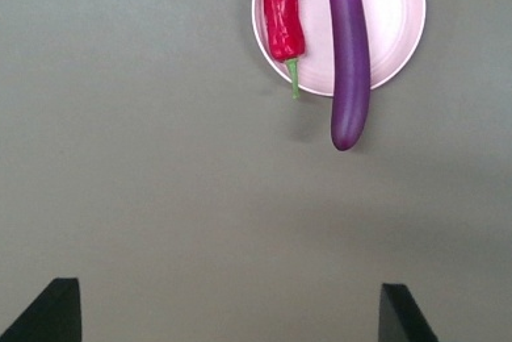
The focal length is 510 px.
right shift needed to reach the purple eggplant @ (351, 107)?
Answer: Yes
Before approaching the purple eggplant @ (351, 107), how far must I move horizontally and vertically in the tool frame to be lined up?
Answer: 4.1 inches right and 1.7 inches up
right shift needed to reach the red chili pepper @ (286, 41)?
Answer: Yes
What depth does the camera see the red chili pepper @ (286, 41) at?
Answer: 22.3 inches
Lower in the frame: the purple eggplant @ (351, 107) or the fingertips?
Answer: The fingertips
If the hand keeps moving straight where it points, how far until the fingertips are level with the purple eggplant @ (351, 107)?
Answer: 15.4 inches
